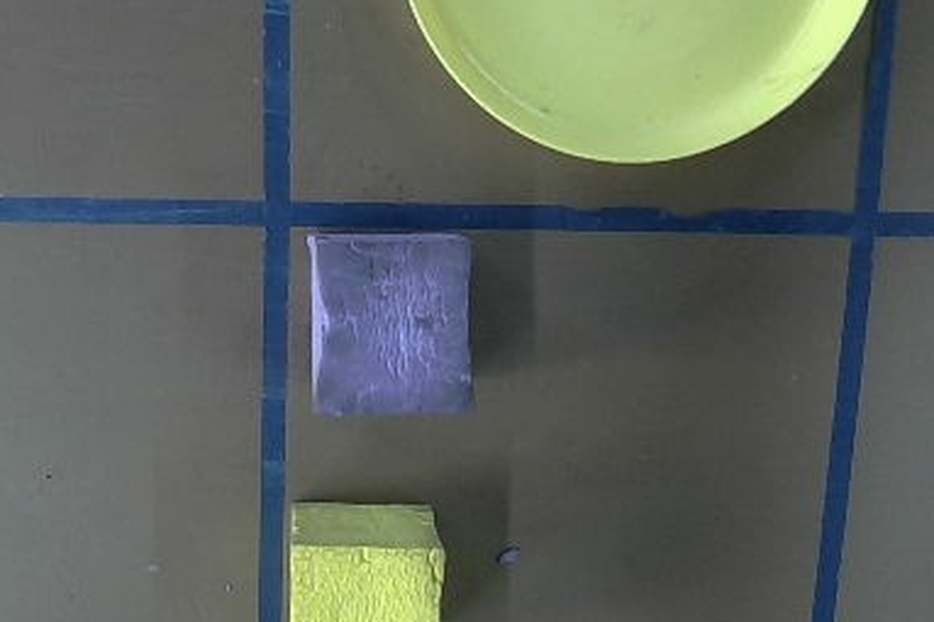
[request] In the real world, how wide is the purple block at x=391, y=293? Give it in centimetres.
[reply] 5.4
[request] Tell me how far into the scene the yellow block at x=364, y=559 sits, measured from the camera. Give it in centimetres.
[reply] 41.3
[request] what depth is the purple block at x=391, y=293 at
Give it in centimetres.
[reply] 39.7
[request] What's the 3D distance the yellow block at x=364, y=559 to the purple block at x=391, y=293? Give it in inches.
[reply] 3.8
